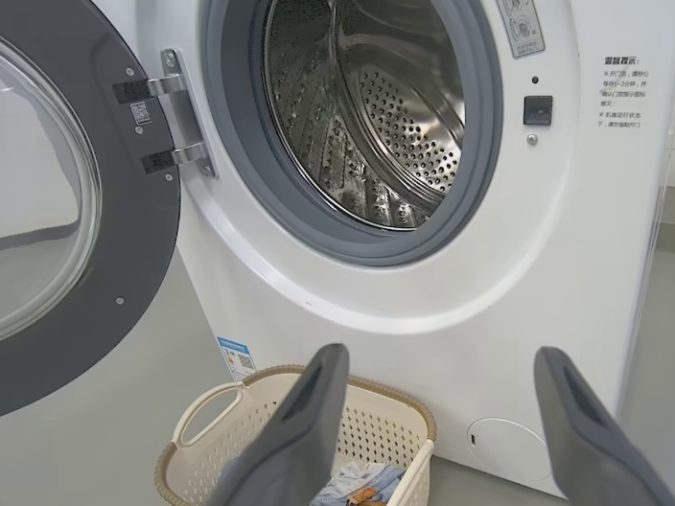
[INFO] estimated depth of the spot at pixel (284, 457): 7.3 cm
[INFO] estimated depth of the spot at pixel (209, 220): 62.7 cm
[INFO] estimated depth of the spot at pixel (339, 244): 54.4 cm
